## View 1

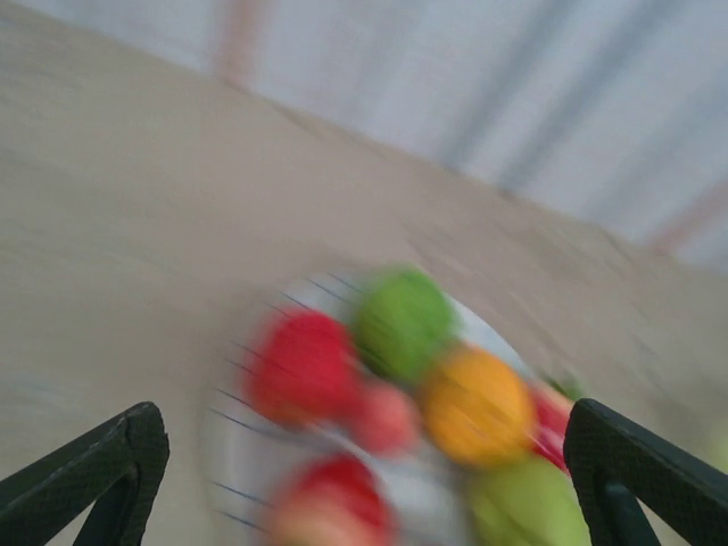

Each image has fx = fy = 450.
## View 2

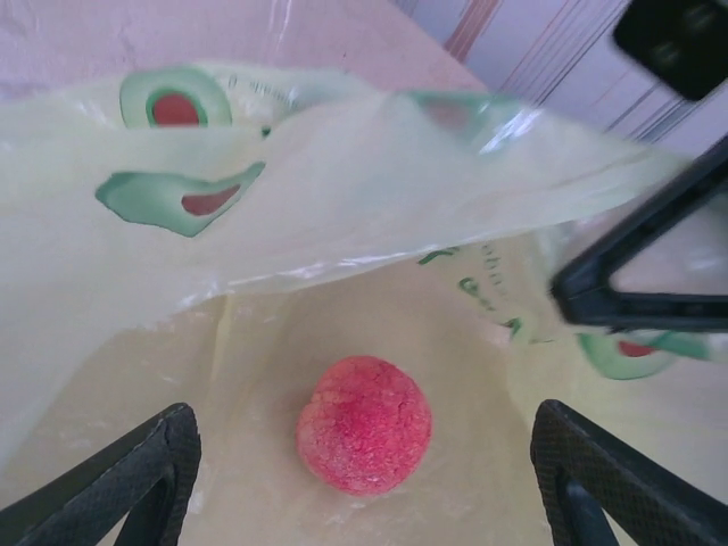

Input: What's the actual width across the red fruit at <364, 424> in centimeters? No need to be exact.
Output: 5 centimetres
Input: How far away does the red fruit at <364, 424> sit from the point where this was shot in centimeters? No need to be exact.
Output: 18 centimetres
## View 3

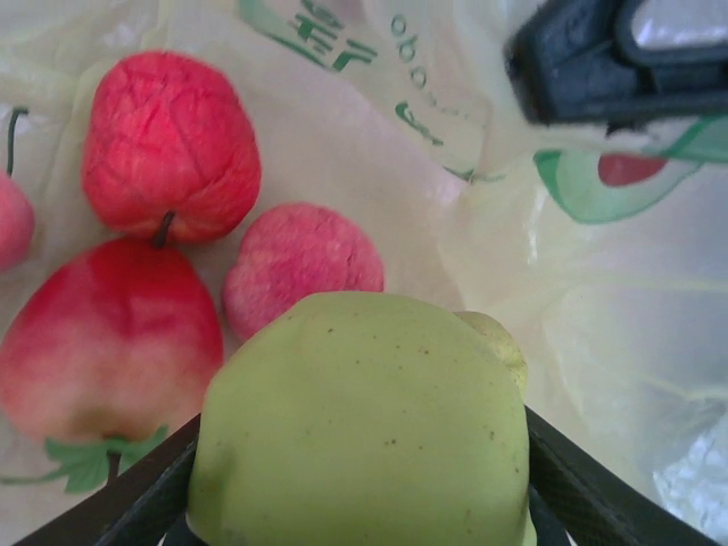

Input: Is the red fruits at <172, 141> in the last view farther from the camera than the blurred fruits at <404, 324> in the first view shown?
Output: nope
